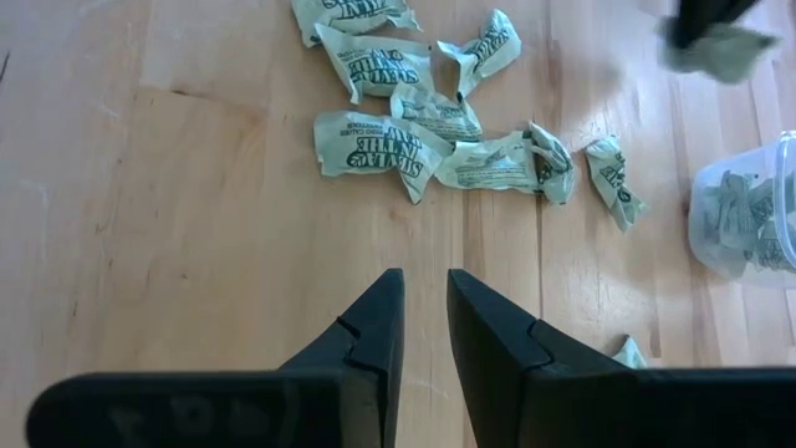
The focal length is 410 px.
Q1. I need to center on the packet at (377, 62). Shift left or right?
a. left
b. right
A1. a

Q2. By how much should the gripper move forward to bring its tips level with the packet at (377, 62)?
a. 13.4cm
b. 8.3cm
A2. b

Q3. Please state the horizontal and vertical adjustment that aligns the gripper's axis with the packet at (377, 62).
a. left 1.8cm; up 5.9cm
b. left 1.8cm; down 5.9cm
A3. a

